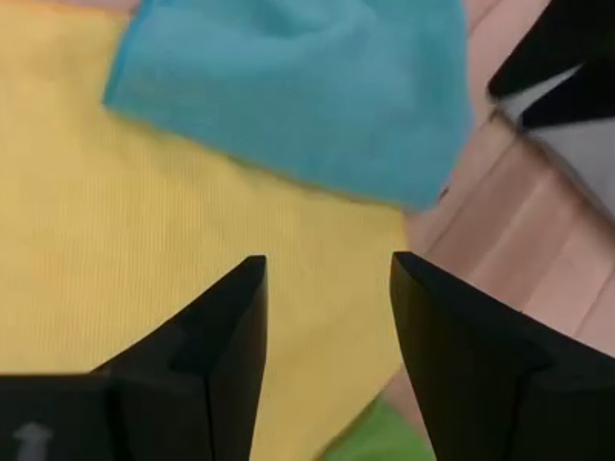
The turquoise towel at (x=292, y=60) is the target. Which way does the yellow towel at (x=25, y=223) have to move in the image to reach it, right or left?
=> right
fingertips short of the yellow towel at (x=25, y=223) after moving the gripper 5 cm forward?
=> yep
On the screen, which way vertically is the yellow towel at (x=25, y=223) from the turquoise towel at (x=292, y=60)? Up or down?
=> down
